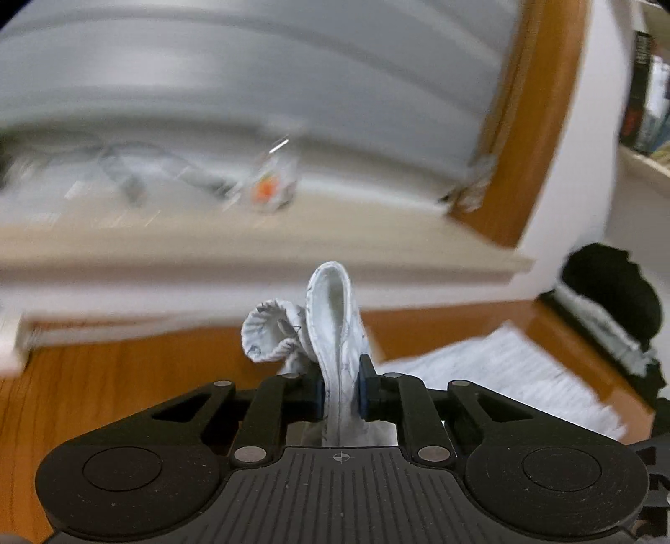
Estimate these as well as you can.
Depth-wise, how much farther is the surface at (540, 329) than the surface at (181, 58)? Measure in centimeters. Digits only.

30.4

Tell me the distance from the camera to the surface at (411, 97). Measure in centimeters. Digits only.

32.9

Quick one: depth of the surface at (424, 71)? Measure in centimeters. Digits only.

31.4

Which is at less depth: the surface at (137, 401) or the surface at (379, 398)?

surface at (379, 398)

